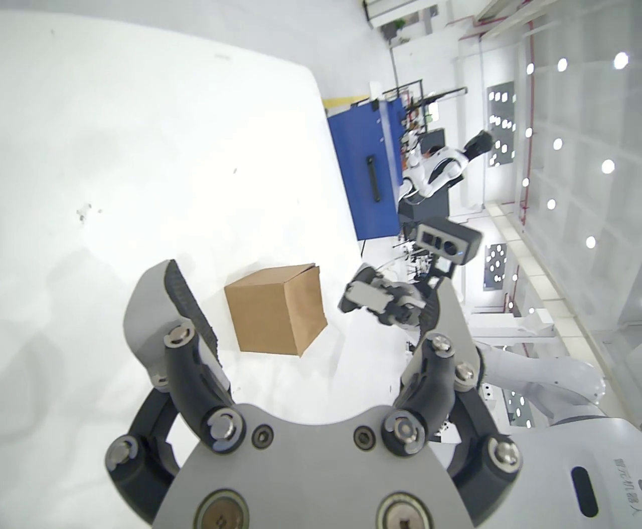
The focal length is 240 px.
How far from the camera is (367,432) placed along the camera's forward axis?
2.38 inches

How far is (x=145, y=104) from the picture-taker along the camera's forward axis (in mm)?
195

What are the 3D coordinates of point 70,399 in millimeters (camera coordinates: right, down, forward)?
(-150, 79, 136)

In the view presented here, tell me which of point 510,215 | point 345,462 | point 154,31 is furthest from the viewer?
point 510,215

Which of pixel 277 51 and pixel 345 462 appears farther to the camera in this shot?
pixel 277 51

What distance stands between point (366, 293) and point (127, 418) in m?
0.226

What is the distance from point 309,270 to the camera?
27.8 cm

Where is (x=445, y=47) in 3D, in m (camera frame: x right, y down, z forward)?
(3.130, -5.288, 5.260)

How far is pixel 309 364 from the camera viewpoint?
1.391 feet

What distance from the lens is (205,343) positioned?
0.080 meters

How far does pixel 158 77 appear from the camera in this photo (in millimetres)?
207

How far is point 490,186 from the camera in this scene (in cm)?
612.8

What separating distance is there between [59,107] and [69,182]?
51 mm

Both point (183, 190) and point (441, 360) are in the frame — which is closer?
point (441, 360)

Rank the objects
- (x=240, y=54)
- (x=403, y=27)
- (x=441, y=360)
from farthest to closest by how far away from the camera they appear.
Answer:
(x=403, y=27) → (x=240, y=54) → (x=441, y=360)

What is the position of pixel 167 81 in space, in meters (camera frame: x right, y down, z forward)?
(-0.138, -0.180, 0.215)

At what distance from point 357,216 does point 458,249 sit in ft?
1.751

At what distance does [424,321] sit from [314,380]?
1.267 ft

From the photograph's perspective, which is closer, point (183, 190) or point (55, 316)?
point (55, 316)

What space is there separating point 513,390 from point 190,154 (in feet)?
2.445

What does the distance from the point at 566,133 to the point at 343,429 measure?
7.624 meters

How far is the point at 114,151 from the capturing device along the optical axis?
0.172m

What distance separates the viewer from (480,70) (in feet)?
17.033
